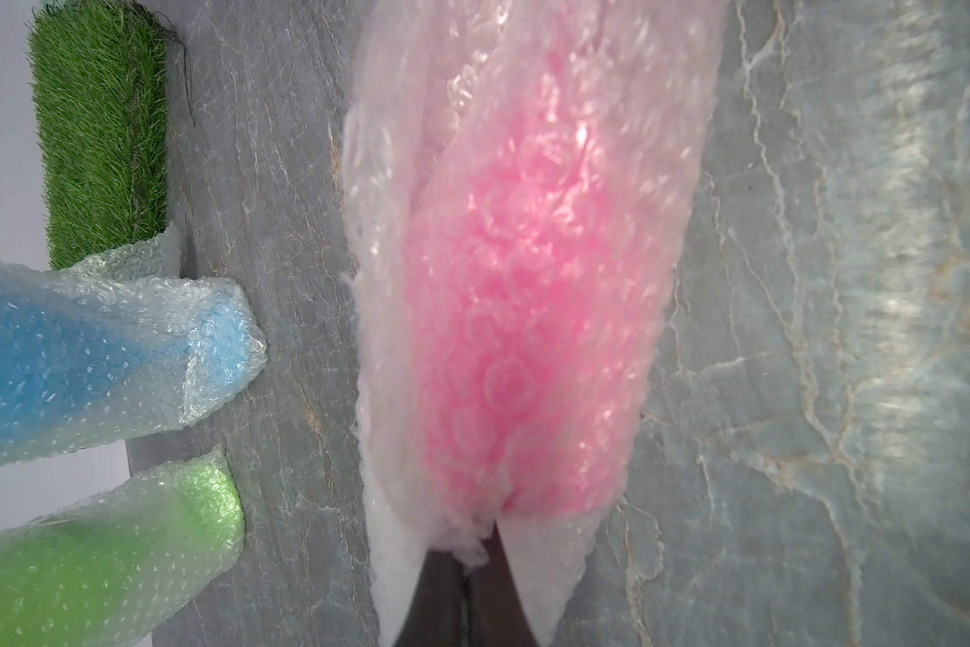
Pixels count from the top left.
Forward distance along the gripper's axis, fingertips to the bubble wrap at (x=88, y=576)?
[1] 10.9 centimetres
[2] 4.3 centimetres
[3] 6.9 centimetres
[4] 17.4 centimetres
3
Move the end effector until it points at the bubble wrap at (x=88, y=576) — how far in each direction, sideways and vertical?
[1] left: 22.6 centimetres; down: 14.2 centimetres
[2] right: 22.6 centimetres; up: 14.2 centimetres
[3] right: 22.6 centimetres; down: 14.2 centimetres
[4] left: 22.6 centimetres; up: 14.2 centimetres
1
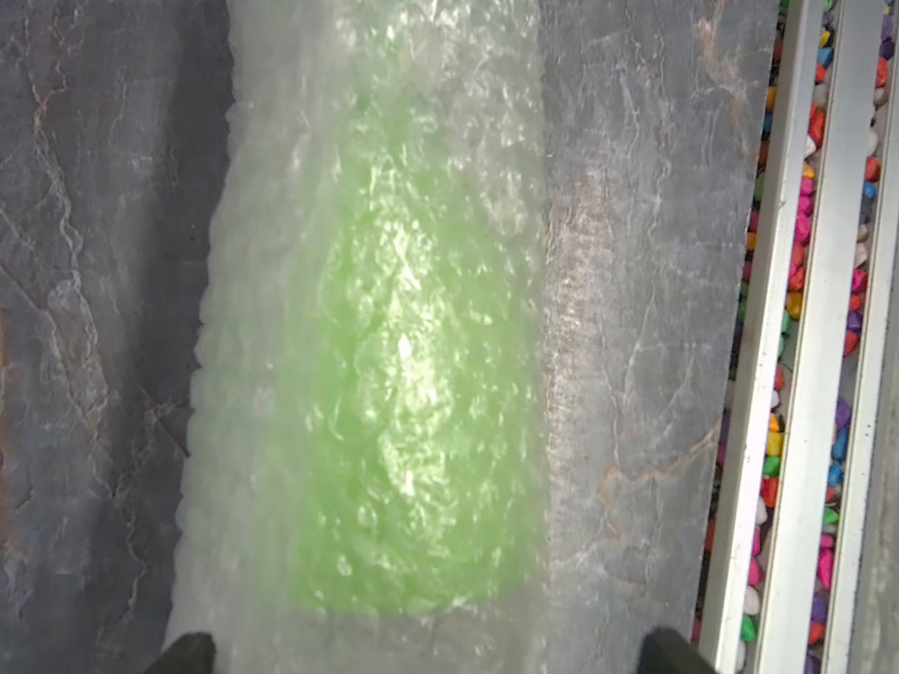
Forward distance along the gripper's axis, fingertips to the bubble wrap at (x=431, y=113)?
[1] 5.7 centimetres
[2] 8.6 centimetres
1
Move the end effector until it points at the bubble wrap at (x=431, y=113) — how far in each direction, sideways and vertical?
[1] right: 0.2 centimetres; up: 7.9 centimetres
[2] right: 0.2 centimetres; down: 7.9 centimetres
1
